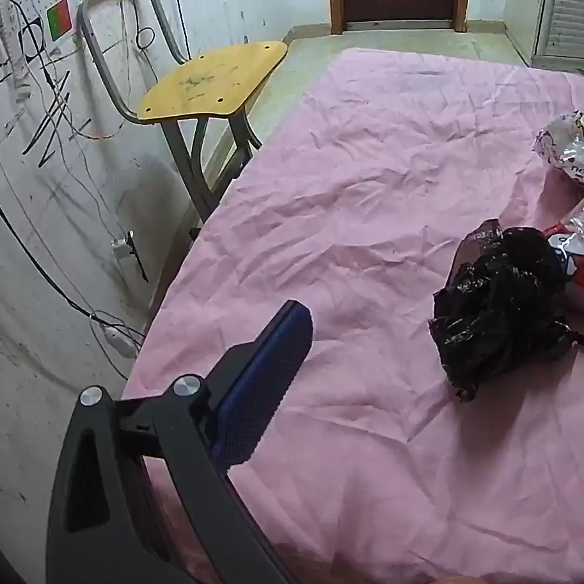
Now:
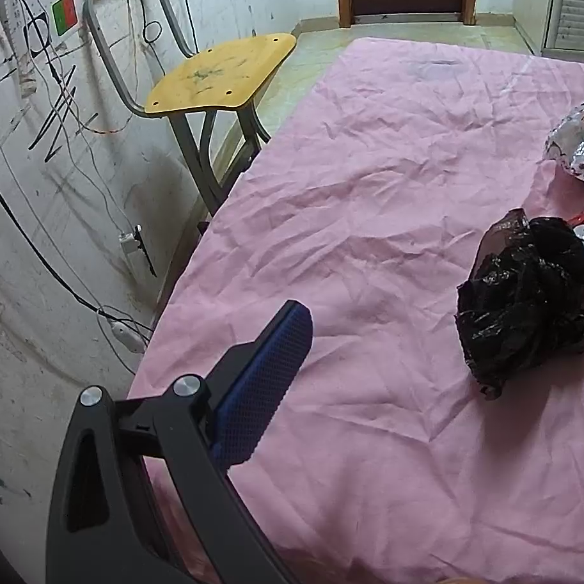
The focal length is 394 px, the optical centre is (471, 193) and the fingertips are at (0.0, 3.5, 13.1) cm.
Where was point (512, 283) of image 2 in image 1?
[485, 291]
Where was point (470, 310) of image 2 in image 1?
[444, 316]
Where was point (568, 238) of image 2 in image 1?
[542, 247]
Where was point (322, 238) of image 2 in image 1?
[307, 247]
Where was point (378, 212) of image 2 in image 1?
[362, 221]
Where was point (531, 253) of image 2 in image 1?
[504, 262]
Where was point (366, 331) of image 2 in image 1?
[348, 336]
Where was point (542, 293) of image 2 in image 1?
[515, 300]
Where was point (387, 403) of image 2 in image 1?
[368, 405]
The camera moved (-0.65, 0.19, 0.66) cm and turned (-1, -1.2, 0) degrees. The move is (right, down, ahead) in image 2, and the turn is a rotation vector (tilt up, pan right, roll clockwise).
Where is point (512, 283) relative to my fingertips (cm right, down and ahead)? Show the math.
In image 1: (485, 291)
Lens distortion: small
With the camera's turn undone = (485, 291) rotated by (1, 1.2, 0) degrees = (493, 284)
Disparity in x = 493 - 512 = -19 px
Pixels from centre = 493 - 471 = 22 px
Depth = (focal length · move right - pixels from centre · move ahead) / disparity = (394 · (-0.65) - 22 · 0.66) / (-19) = (-256.1 - 14.52) / (-19) = -270.62 / (-19) = 14.2 cm
Right of the camera = (x - centre x) · depth / focal length = (512 - 471) · 14.2 / 394 = 1.5 cm
Down from the camera = (y - centre y) · depth / focal length = (283 - 193) · 14.2 / 394 = 3.2 cm
From the fingertips = (right, down, depth) - fingertips = (1.5, 3.2, 14.2) - (0.0, 3.5, 13.1) = (1.5, -0.3, 1.1) cm
Between the fingers? maybe
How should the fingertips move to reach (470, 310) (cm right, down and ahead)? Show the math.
In image 1: (444, 316)
Lens distortion: small
With the camera's turn undone = (444, 316) rotated by (1, 1.2, 0) degrees = (452, 308)
Disparity in x = 452 - 470 = -18 px
Pixels from centre = 452 - 471 = -19 px
Depth = (focal length · move right - pixels from centre · move ahead) / disparity = (394 · (-0.65) - (-19) · 0.66) / (-18) = (-256.1 - (-12.54)) / (-18) = -243.56 / (-18) = 13.5 cm
Right of the camera ≈ -0.1 cm
Down from the camera ≈ 4.2 cm
From the fingertips = (right, down, depth) - fingertips = (-0.1, 4.2, 13.5) - (0.0, 3.5, 13.1) = (-0.1, 0.7, 0.4) cm
Between the fingers? yes
